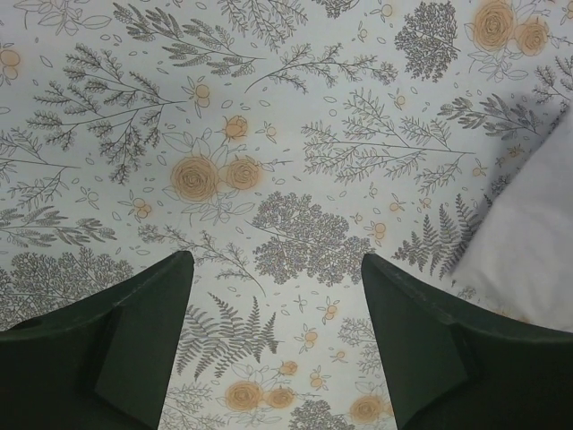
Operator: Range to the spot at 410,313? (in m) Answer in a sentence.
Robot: The spot at 410,313 lies at roughly 0.096 m from the camera.
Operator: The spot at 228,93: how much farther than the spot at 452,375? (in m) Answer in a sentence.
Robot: From the camera, the spot at 228,93 is more distant than the spot at 452,375 by 0.210 m.
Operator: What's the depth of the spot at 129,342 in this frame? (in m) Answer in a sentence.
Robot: Measured from the camera, the spot at 129,342 is 0.090 m away.
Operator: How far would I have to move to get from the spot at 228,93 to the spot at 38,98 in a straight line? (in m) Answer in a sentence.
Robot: The actual distance between the spot at 228,93 and the spot at 38,98 is close to 0.144 m.
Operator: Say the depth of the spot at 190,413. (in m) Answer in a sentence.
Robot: In this image, the depth of the spot at 190,413 is roughly 0.370 m.
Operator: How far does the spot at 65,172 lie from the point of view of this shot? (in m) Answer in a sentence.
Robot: Judging by eye, the spot at 65,172 is 0.282 m from the camera.
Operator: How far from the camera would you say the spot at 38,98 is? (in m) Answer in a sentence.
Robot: From the lens, the spot at 38,98 is about 0.264 m away.
